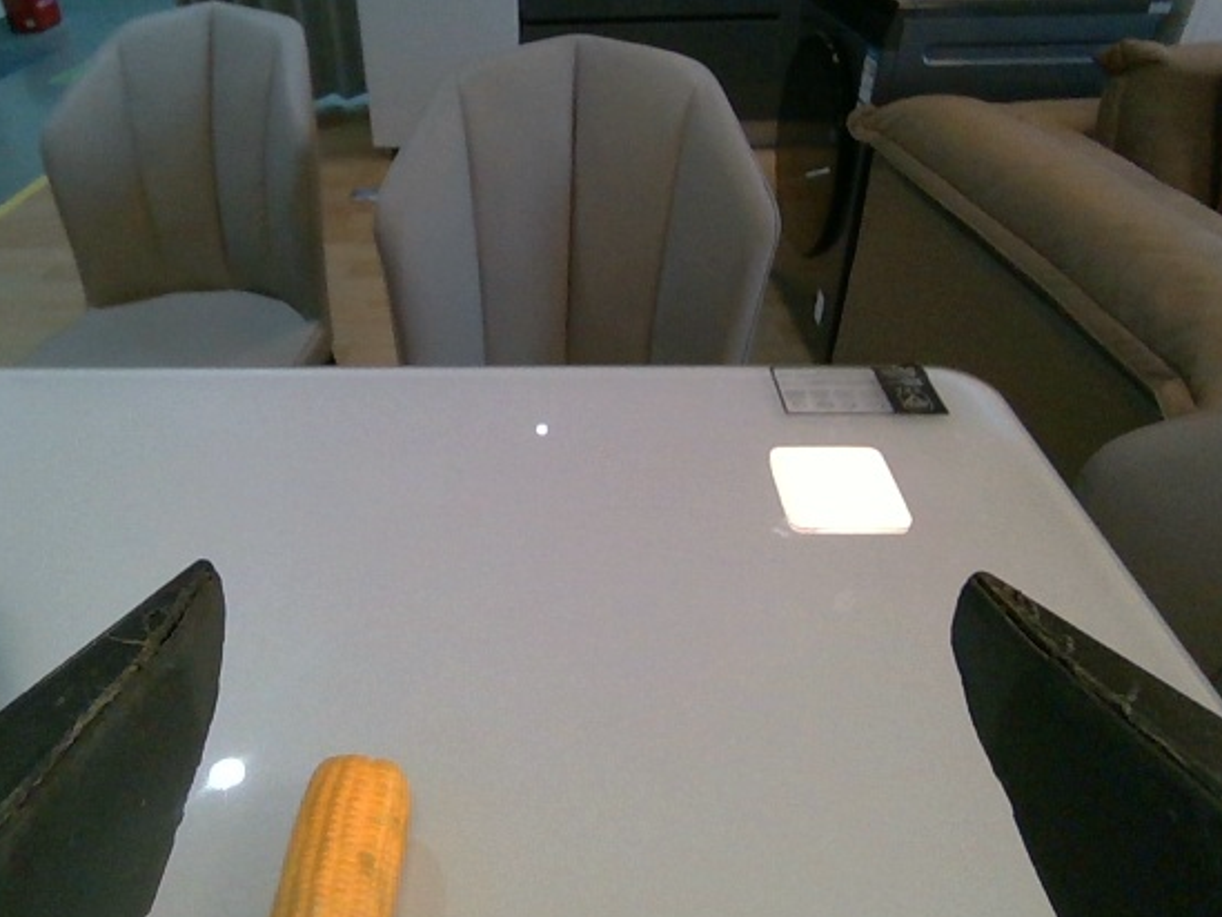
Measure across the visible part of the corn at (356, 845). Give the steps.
Real size: about 5.1 cm
Opposite edges: (292, 834), (406, 855)
Size in pixels = sqrt((406 - 292)^2 + (855 - 834)^2) = 116 px
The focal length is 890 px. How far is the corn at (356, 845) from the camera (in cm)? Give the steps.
Depth = focal length * real size / size in pixels = 890 * 5.1 / 116 = 39.1 cm
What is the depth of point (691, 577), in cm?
59.7
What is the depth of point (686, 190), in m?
1.034
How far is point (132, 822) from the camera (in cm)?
8.0
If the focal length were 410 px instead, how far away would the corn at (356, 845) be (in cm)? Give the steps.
Depth = focal length * real size / size in pixels = 410 * 5.1 / 116 = 18.0 cm
